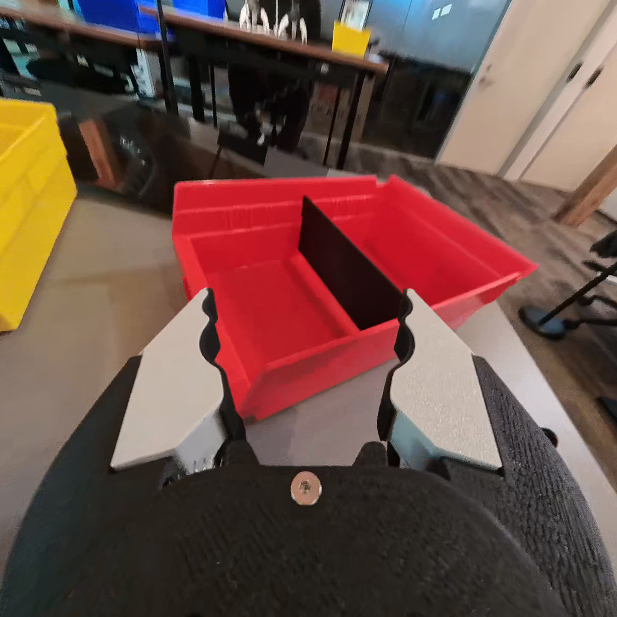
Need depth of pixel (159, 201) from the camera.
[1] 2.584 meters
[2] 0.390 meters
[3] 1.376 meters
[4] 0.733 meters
2
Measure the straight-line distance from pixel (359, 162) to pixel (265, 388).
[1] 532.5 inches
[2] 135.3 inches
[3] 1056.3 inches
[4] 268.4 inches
2
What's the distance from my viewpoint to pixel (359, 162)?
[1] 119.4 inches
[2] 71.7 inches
1
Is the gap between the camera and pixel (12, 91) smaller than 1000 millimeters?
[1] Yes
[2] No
1
